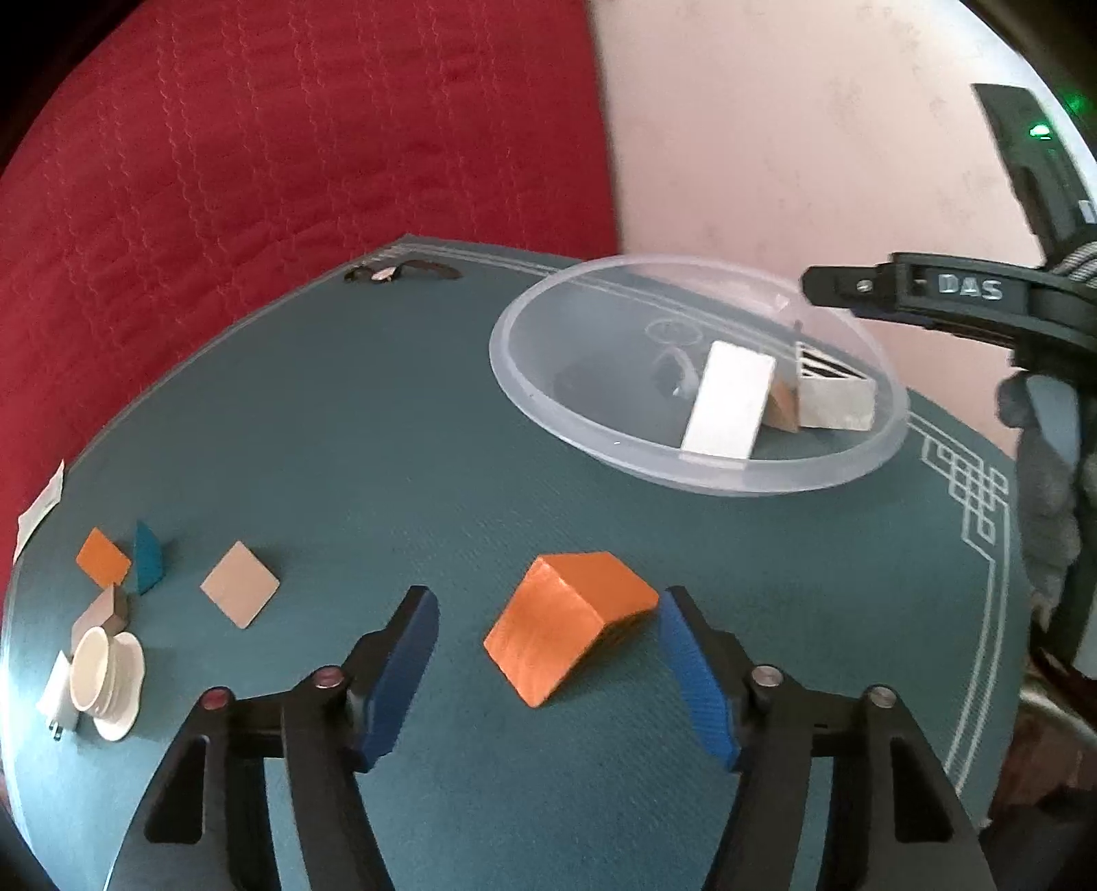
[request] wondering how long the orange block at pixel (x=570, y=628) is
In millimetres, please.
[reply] ~52 millimetres.
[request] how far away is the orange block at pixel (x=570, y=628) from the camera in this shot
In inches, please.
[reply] ~4.4 inches.
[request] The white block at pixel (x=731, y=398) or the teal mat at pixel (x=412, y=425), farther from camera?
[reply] The teal mat.
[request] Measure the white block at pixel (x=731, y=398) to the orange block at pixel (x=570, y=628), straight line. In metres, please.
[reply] ~0.119 metres.
